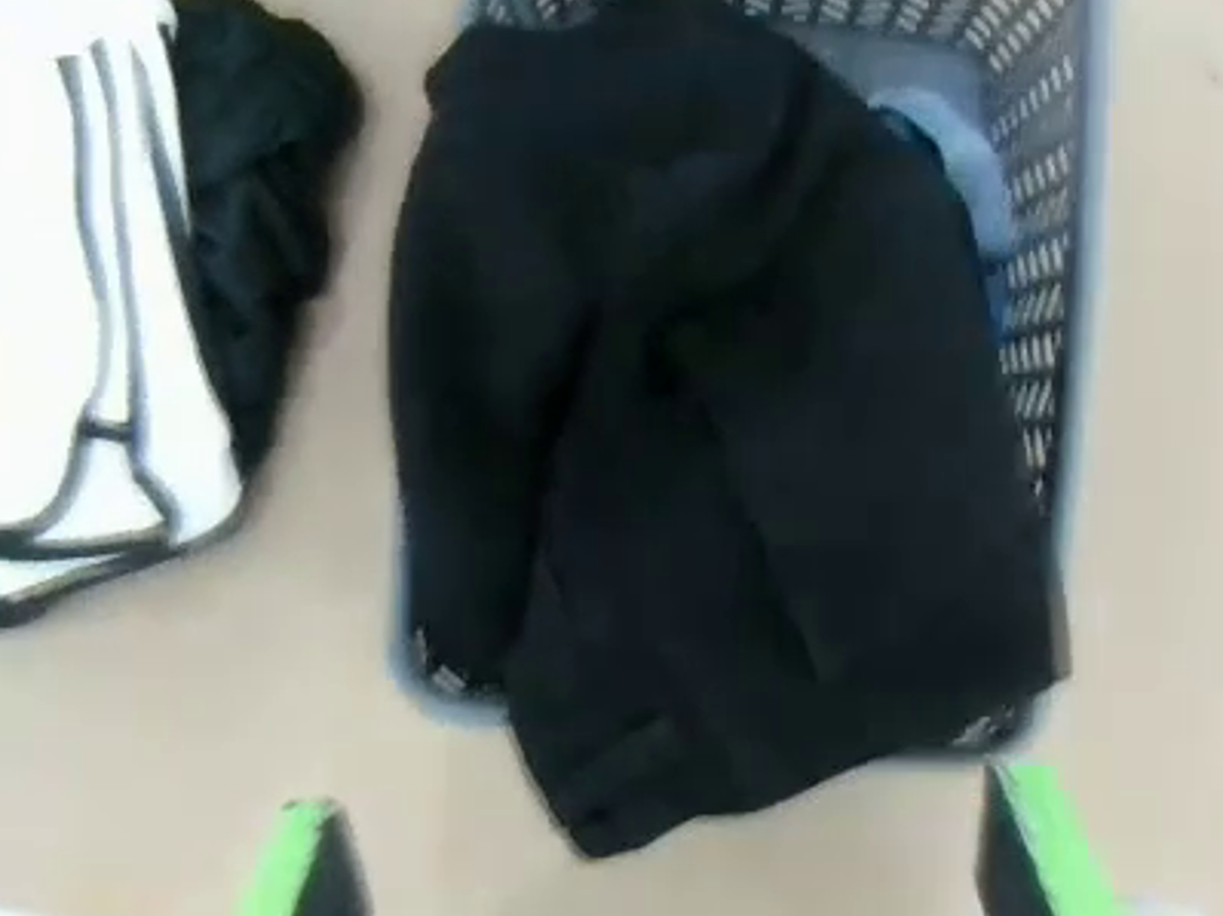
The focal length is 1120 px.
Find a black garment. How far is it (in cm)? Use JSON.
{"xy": [724, 525], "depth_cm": 29.6}
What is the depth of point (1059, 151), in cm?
38.0
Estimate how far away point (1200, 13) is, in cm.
47.4
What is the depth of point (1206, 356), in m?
0.488
